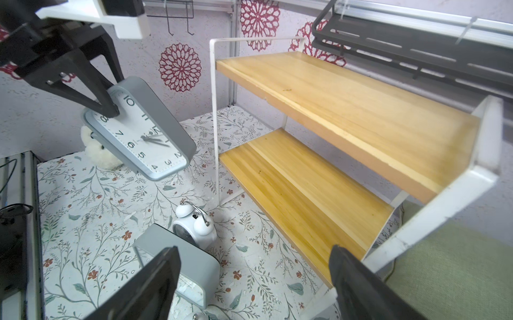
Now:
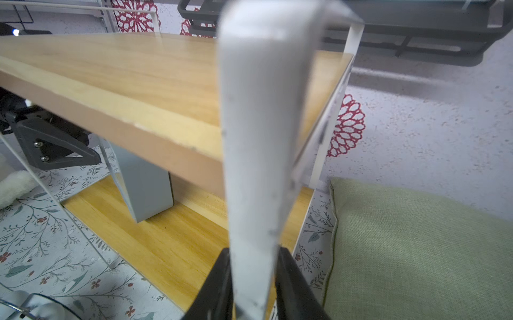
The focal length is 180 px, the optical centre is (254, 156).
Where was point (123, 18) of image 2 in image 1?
[246, 15]
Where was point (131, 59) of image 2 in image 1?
[332, 103]
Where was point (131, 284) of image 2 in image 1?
[232, 223]
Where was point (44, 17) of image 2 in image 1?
[198, 13]
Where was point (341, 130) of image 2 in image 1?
hidden
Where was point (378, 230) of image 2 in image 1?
[448, 259]
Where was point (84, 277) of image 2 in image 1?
[204, 207]
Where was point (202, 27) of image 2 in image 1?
[324, 43]
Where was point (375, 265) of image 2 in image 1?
[437, 284]
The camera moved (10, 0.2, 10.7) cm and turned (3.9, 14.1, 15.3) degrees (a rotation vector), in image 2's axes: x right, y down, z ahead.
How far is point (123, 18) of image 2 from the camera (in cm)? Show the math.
Match in image 1: (246, 15)
Lens distortion: small, but non-square pixels can throw off triangulation
Depth by eye ≈ 58.6 cm
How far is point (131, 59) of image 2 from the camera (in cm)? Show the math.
Match in image 1: (332, 103)
Lens distortion: small, but non-square pixels can throw off triangulation
Depth by eye ≈ 11.6 cm
